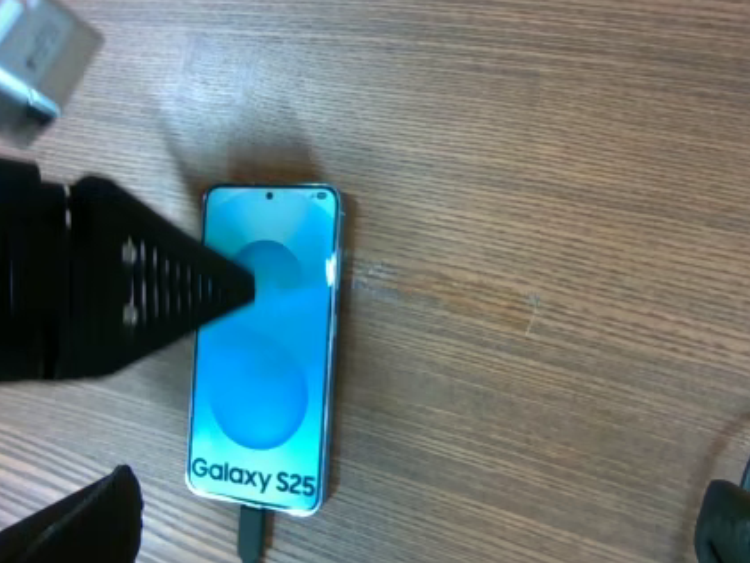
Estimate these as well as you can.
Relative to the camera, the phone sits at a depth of 258 millimetres.
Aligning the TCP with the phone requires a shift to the left.
